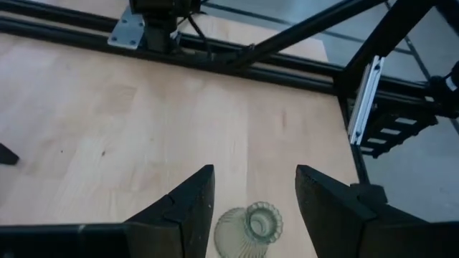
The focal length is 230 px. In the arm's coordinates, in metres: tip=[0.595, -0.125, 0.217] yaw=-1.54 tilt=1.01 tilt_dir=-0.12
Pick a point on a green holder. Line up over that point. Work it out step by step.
Green holder: at (250, 231)
Going straight down, the gripper lands at: (200, 251)
Gap right in the picture: about 0.035 m
Gap up in the picture: about 0.004 m
Picture right, in the arm's axes = (cos(yaw), sin(yaw)) = (cos(-1.54), sin(-1.54)) = (0.031, -1.000)
Picture up, in the arm's axes = (-sin(yaw), cos(yaw)) = (1.000, 0.031)
Move = gap right * picture right + gap up * picture up = 0.035 * (0.031, -1.000) + 0.004 * (1.000, 0.031) = (0.005, -0.035) m
Target = tip + move = (0.595, -0.125) + (0.005, -0.035) = (0.600, -0.160) m
Length of the move = sqrt(0.005^2 + (-0.035)^2) = 0.035 m
Already lined up (within 0.02 m)? 0.035 >= 0.02, so no
